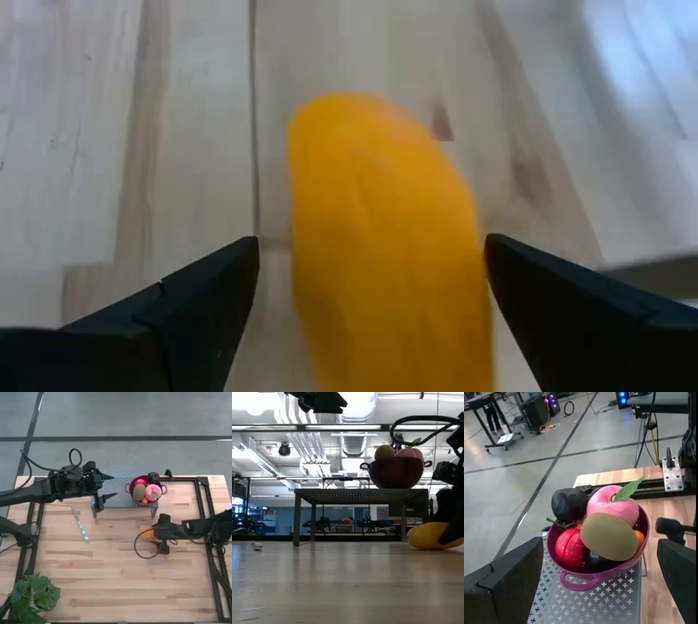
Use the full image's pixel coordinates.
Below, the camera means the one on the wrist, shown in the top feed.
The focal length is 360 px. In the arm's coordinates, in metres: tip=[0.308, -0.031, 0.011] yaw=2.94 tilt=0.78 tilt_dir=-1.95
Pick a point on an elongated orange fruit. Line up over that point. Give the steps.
Elongated orange fruit: at (382, 251)
Where the gripper would land: (382, 254)
Gap right in the image ≈ -0.006 m
Gap up in the image ≈ -0.004 m
Image right, in the arm's axes = (cos(yaw), sin(yaw)) = (cos(2.94), sin(2.94)) = (-0.980, 0.200)
Image up, in the arm's axes = (-sin(yaw), cos(yaw)) = (-0.200, -0.980)
Move = gap right * image right + gap up * image up = -0.006 * (-0.980, 0.200) + (-0.004) * (-0.200, -0.980) = (0.007, 0.003) m
New position = tip + move = (0.308, -0.031) + (0.007, 0.003) = (0.315, -0.028) m
Distance to move = sqrt(0.007^2 + 0.003^2) = 0.008 m
Lined up already (within 0.02 m)? 0.008 < 0.02, so yes
